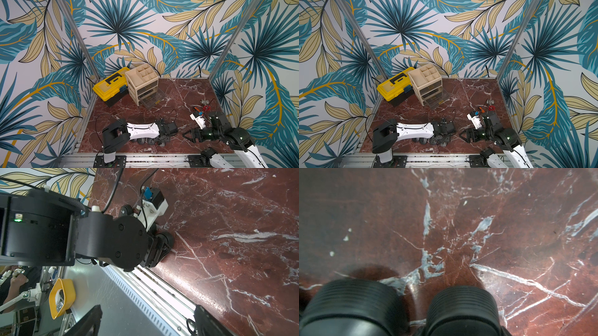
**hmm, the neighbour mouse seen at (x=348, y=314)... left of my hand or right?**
Left.

